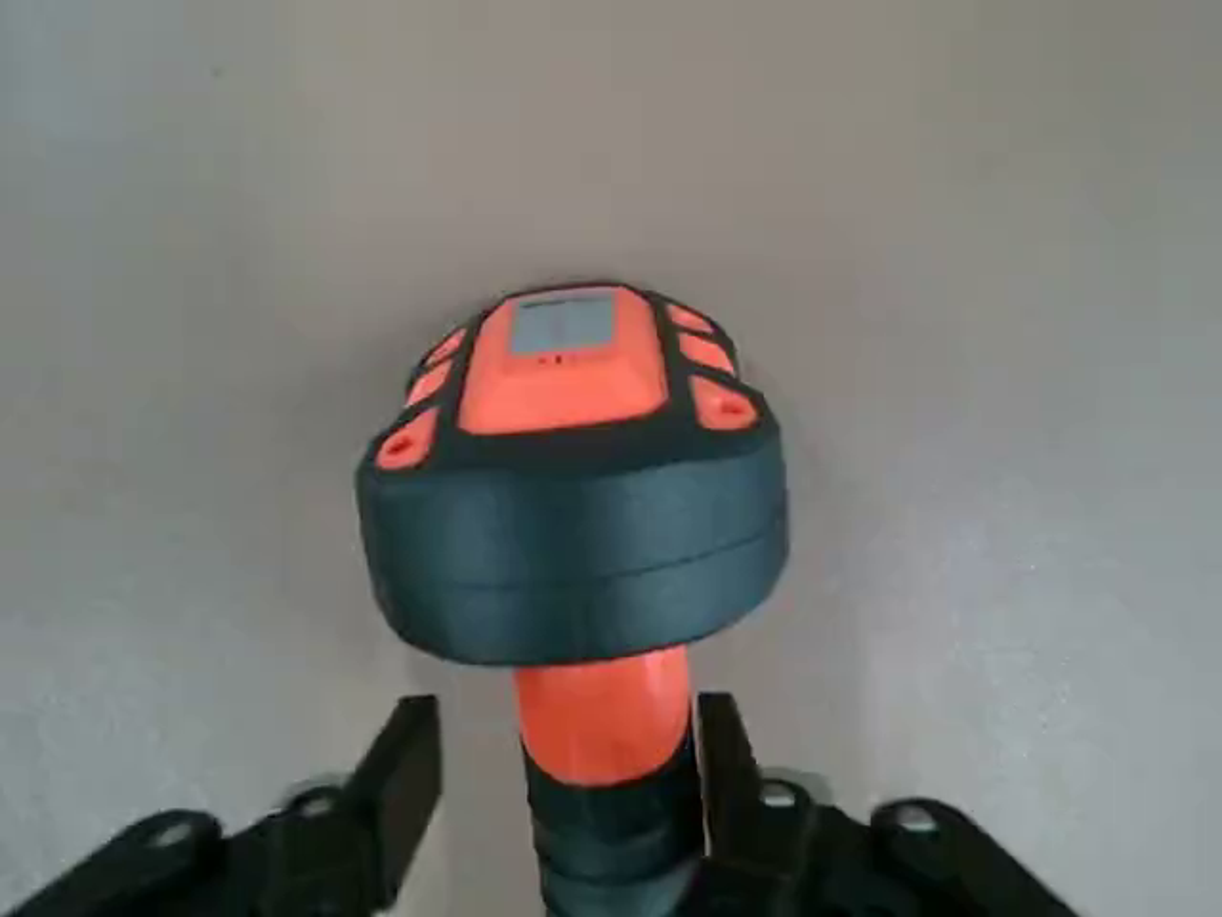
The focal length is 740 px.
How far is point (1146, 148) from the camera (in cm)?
17.8
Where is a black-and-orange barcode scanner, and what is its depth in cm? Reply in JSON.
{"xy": [569, 491], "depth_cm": 9.9}
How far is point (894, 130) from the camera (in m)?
0.177
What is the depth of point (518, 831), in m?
0.190
